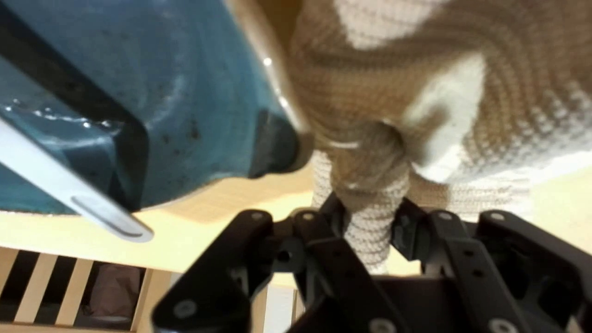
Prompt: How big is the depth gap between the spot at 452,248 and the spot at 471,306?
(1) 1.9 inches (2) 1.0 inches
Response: 2

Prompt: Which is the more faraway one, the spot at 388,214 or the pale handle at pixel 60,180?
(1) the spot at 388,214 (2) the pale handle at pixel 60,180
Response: 1

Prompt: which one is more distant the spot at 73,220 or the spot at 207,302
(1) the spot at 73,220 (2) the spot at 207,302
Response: 1

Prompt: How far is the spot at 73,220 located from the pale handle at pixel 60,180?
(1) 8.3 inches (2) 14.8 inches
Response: 1

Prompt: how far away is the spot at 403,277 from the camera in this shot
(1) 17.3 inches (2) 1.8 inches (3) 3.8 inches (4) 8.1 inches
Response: 3

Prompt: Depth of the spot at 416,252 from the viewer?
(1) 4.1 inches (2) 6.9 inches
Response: 1

